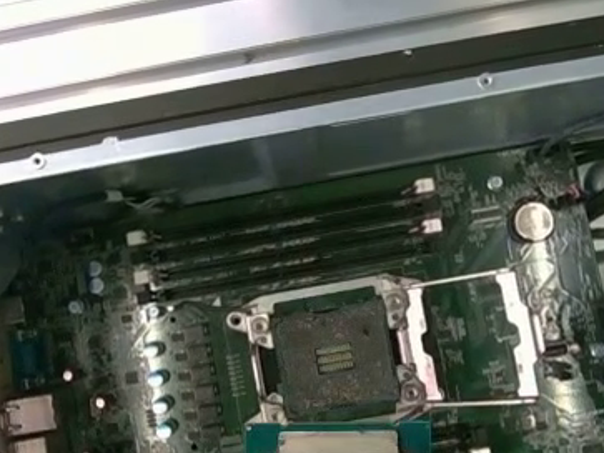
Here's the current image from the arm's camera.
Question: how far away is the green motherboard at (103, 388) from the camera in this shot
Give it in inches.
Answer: Close to 13.4 in.

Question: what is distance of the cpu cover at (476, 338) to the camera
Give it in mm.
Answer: About 339 mm.

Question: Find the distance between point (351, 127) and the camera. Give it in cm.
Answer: Estimated at 24.8 cm.

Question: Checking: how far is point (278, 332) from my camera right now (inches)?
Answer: Roughly 13.3 in.

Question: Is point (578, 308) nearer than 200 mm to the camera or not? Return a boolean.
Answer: False

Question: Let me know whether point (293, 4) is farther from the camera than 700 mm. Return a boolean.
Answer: False

